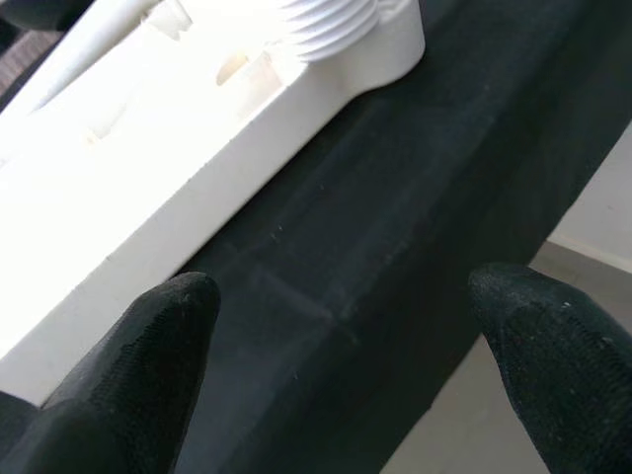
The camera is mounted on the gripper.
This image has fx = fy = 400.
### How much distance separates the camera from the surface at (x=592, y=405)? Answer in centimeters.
About 6.2 cm from the camera.

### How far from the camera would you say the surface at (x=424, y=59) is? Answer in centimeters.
The depth is 25.9 cm.

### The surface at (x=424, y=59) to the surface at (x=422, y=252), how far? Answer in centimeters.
roughly 13.3 cm

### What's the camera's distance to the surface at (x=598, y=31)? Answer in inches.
Around 9.3 in.

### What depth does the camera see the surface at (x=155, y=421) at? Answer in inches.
Looks like 2.5 in.

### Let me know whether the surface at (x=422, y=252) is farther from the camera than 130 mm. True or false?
True

